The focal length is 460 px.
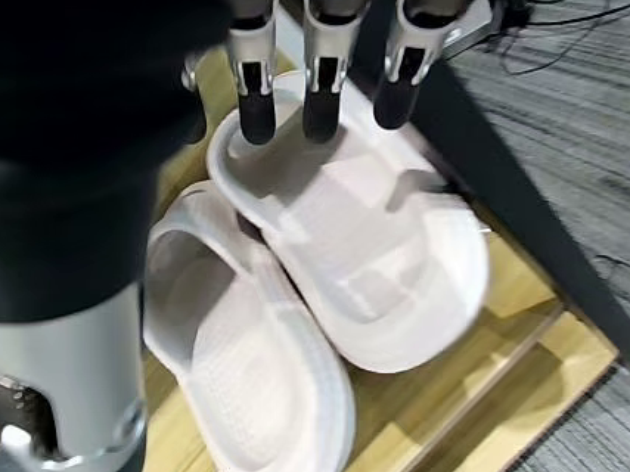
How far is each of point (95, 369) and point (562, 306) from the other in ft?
1.27

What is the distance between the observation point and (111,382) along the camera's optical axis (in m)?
0.06

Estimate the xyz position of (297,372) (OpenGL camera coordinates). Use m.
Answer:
(-0.009, -0.067, -0.232)

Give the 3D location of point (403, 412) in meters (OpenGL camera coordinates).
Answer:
(0.073, -0.150, -0.420)

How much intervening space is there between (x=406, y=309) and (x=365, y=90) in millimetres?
101

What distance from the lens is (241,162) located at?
0.28 m

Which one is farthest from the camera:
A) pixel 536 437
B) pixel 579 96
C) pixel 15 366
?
pixel 579 96

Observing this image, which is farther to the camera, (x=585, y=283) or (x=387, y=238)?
(x=585, y=283)

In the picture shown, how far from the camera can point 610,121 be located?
732 mm

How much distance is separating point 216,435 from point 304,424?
5.3 centimetres

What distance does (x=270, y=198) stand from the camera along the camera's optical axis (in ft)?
0.98

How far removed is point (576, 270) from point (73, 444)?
0.31m

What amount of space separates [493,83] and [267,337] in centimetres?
75.9

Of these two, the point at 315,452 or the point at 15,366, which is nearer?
the point at 15,366

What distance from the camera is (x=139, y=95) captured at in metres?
0.05

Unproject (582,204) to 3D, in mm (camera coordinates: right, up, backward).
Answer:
(352, 43, -705)

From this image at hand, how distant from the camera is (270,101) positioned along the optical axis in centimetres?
16.0

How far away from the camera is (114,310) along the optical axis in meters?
0.06

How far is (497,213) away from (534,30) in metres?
0.76

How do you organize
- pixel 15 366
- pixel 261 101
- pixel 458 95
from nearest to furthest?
1. pixel 15 366
2. pixel 261 101
3. pixel 458 95

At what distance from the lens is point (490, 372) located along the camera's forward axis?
1.311 ft

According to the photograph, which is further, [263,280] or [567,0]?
[567,0]

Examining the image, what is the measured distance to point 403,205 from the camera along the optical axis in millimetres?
247
